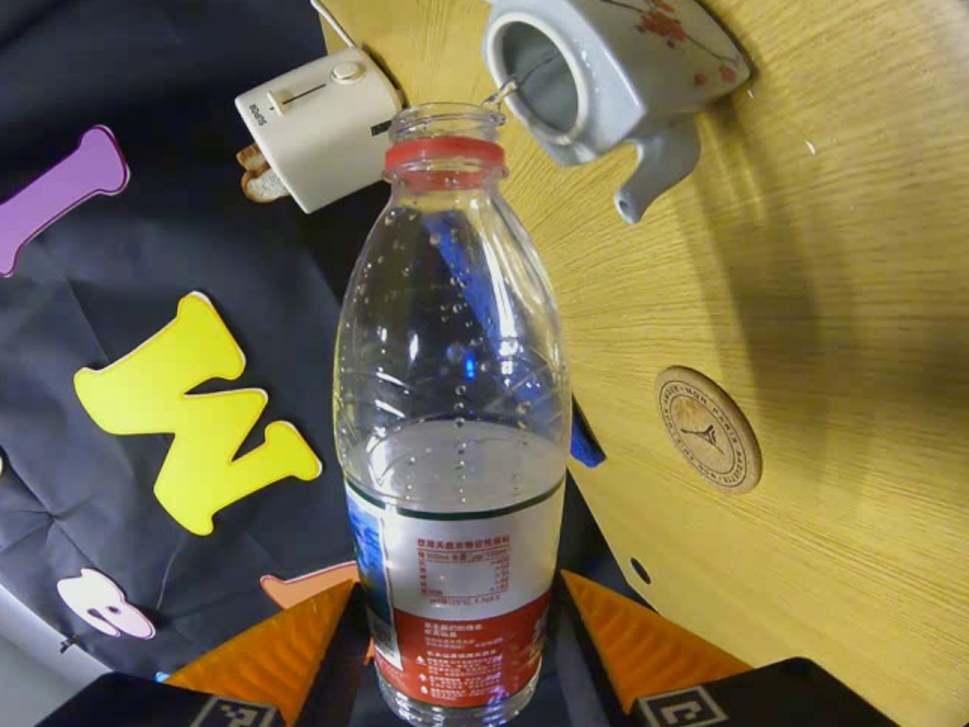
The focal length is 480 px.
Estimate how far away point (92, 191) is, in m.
0.542
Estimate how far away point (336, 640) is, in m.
0.102
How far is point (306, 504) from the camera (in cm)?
68.6
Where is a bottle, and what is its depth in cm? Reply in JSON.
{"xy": [447, 384], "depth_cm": 9.6}
